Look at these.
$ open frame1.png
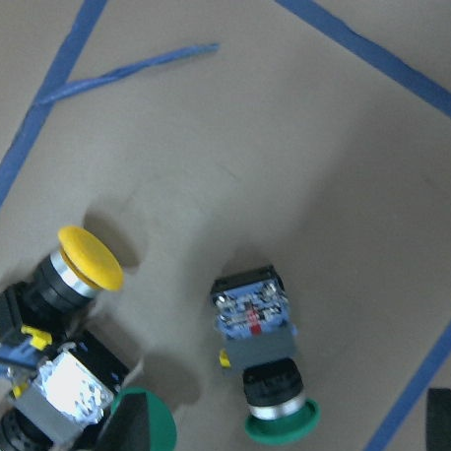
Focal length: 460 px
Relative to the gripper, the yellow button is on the left.
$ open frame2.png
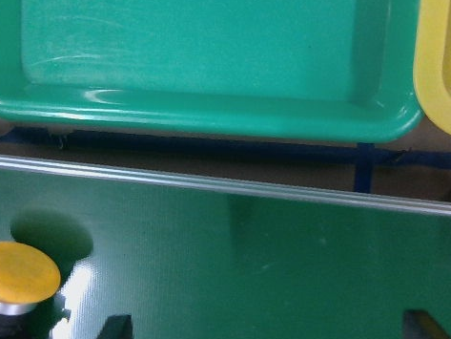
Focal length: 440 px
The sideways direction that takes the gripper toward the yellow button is left.
